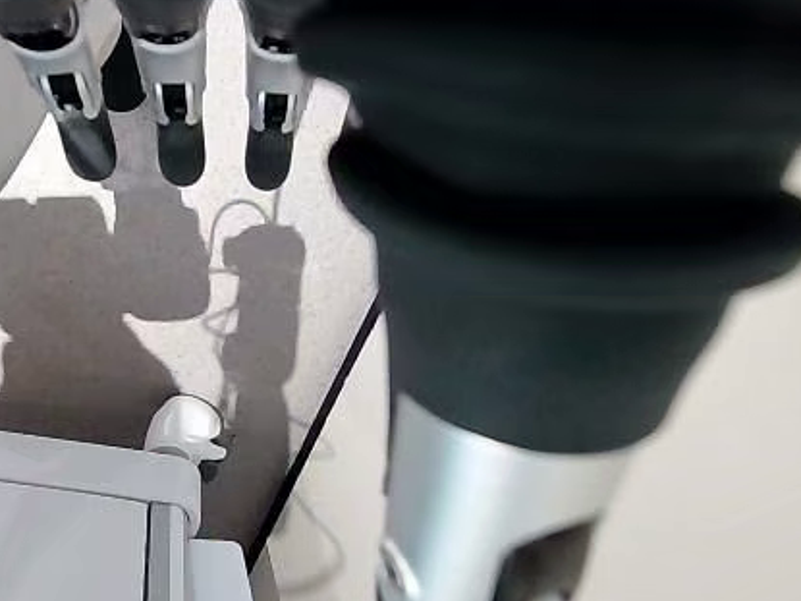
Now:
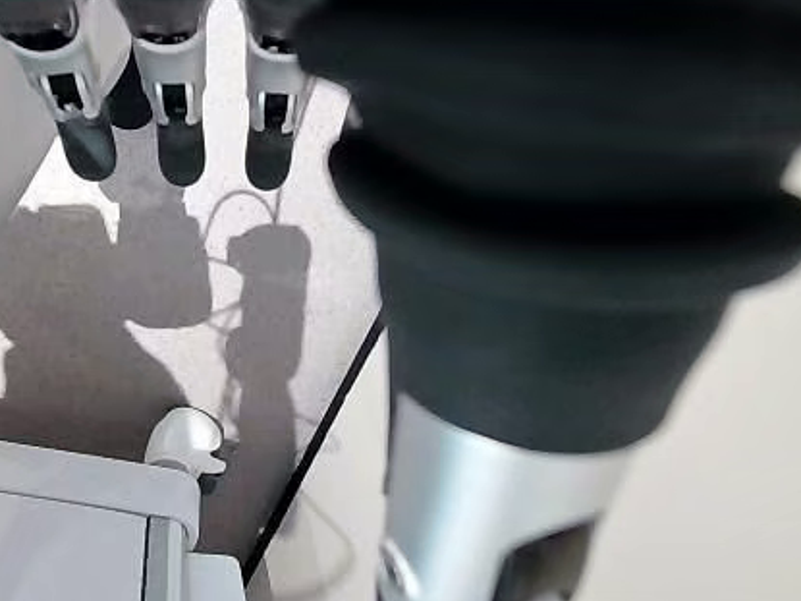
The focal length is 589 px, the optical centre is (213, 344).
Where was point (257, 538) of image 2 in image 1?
[260, 523]
